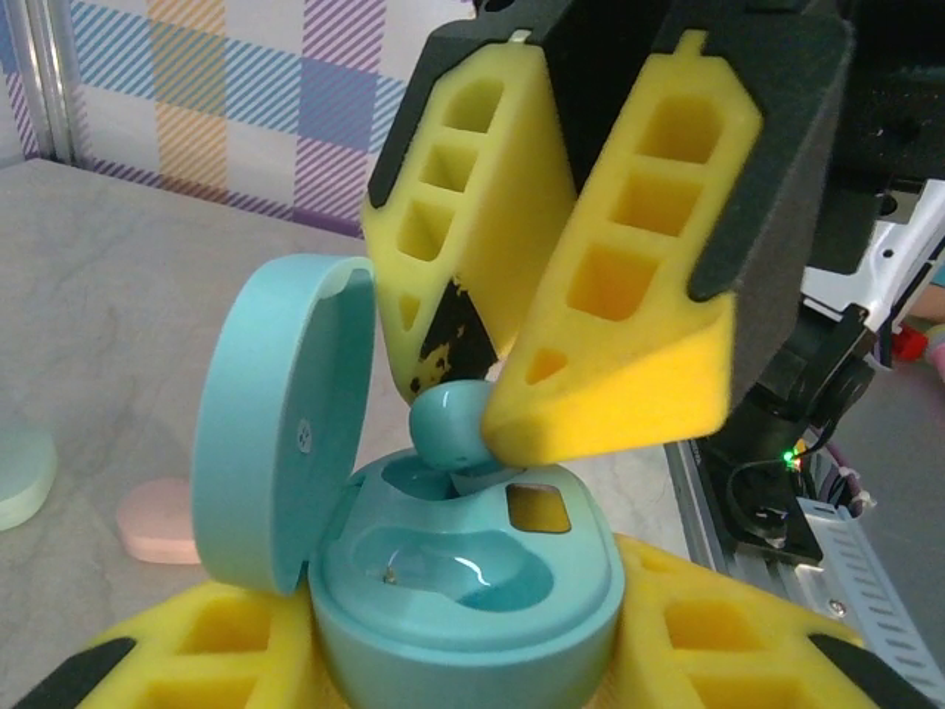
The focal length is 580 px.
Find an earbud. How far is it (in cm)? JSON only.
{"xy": [451, 421], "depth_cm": 8.7}
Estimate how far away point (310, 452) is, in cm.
6.4
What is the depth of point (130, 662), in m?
0.055
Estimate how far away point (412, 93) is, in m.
0.108
